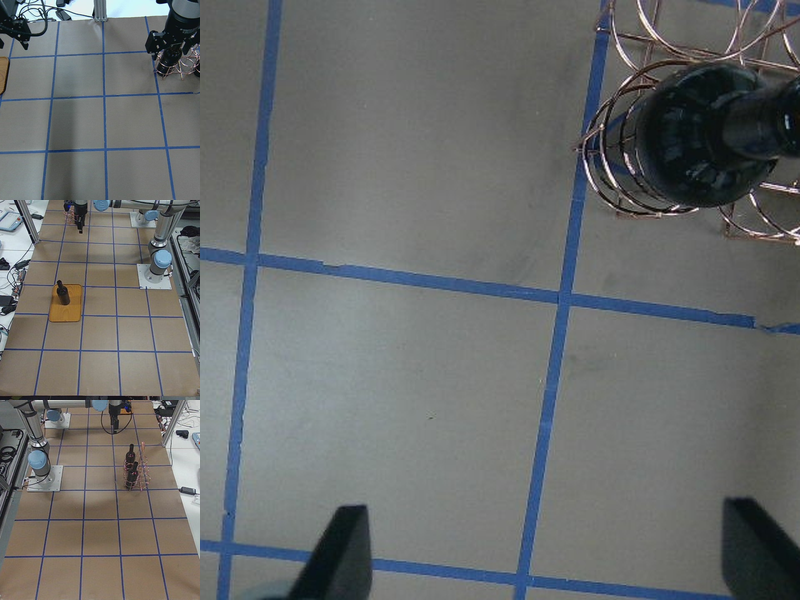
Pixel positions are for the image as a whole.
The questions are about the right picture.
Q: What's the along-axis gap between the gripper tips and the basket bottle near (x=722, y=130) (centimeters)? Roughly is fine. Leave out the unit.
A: 10
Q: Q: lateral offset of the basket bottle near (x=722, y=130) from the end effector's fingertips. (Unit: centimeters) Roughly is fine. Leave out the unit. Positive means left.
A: -8
